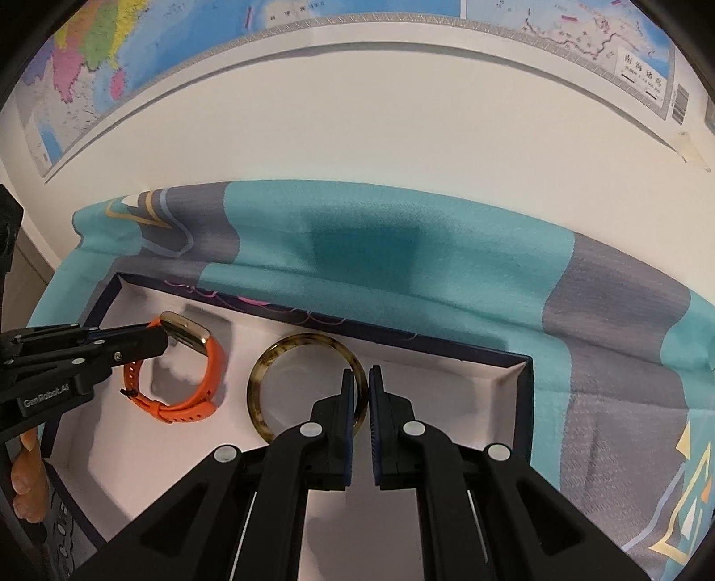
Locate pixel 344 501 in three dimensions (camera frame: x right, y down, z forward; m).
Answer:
(-0.007, 0.091, 0.106)

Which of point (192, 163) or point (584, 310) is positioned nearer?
point (584, 310)

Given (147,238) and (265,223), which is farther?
(147,238)

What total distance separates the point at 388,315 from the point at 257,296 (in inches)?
3.18

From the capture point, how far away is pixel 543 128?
10.0cm

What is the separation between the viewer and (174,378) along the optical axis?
0.14 metres

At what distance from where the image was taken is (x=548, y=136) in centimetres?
10.3

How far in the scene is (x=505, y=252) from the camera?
0.15 metres

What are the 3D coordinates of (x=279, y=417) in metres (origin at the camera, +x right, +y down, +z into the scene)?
(-0.041, 0.056, 0.129)

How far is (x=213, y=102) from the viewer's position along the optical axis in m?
0.13

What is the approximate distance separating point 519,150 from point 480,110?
0.03 meters

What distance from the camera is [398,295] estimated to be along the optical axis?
17.4cm

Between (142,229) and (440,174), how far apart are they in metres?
0.33

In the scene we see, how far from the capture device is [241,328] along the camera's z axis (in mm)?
156

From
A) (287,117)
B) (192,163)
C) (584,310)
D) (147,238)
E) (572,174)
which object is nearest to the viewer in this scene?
(572,174)

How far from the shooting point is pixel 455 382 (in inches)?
5.24

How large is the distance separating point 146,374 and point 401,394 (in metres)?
0.17

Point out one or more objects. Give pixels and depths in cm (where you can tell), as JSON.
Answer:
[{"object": "tortoiseshell bangle", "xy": [268, 371]}, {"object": "white wall", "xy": [358, 112], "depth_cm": 12.9}, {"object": "watch", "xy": [206, 385], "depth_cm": 12.4}, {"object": "map", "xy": [134, 45]}]
